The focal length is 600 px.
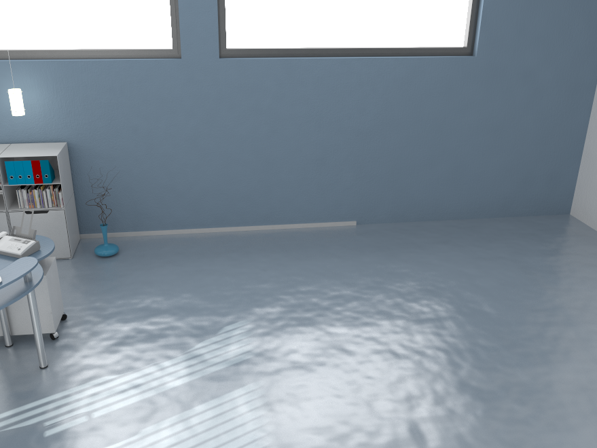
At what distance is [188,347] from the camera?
16.2 ft

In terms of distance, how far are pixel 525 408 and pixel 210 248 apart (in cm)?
370

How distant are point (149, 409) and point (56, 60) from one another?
12.7 feet

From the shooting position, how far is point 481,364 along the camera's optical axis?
4790 millimetres

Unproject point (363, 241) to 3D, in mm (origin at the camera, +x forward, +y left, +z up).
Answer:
(6976, -753, -208)

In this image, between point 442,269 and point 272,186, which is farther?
point 272,186

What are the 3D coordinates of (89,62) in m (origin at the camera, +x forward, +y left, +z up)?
(6.24, 2.16, 1.68)

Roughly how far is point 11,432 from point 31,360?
844mm

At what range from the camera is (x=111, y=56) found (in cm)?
634

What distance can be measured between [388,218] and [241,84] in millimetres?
2448

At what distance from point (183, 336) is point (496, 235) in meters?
4.04

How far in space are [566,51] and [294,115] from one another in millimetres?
3259

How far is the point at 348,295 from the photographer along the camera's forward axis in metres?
5.79

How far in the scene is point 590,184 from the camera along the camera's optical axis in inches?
294

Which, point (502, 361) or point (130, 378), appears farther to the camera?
point (502, 361)

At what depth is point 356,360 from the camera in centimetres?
480

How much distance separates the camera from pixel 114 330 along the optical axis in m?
5.15

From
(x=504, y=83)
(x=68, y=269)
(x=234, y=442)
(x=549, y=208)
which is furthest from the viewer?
(x=549, y=208)

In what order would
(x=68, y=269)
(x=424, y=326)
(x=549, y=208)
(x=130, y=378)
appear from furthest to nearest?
(x=549, y=208) → (x=68, y=269) → (x=424, y=326) → (x=130, y=378)

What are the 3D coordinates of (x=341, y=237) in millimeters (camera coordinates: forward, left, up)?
(7090, -502, -156)

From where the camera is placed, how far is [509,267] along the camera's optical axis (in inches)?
253

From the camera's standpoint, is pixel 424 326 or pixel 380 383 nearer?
pixel 380 383

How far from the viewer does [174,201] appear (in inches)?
274
